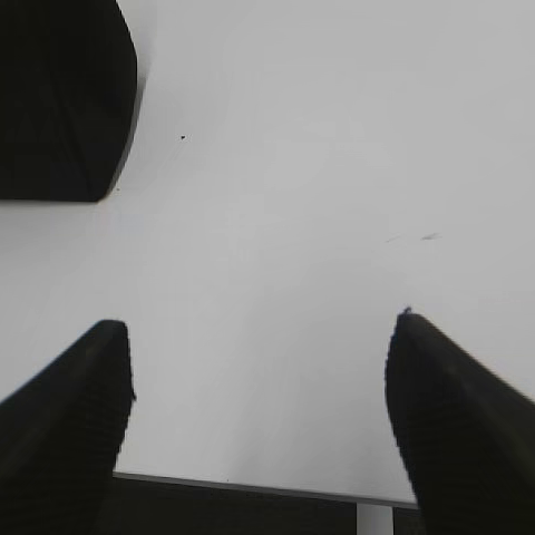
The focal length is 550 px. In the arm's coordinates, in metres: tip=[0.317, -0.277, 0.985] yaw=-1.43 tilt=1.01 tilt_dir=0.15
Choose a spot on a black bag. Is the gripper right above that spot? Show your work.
Black bag: pixel (30, 101)
Where the gripper would land: (262, 512)
Gap right in the image ≈ -0.149 m
Gap up in the image ≈ 0.238 m
Image right, in the arm's axes = (cos(yaw), sin(yaw)) = (cos(-1.43), sin(-1.43)) = (0.140, -0.990)
Image up, in the arm's axes = (-sin(yaw), cos(yaw)) = (0.990, 0.140)
Move = gap right × image right + gap up × image up = -0.149 × (0.140, -0.990) + 0.238 × (0.990, 0.140) = (0.215, 0.181) m
Target = tip + move = (0.317, -0.277) + (0.215, 0.181) = (0.532, -0.096) m
Distance to move = √(0.215² + 0.181²) = 0.281 m
Lined up (within 0.02 m)? 0.281 ≥ 0.02, so no
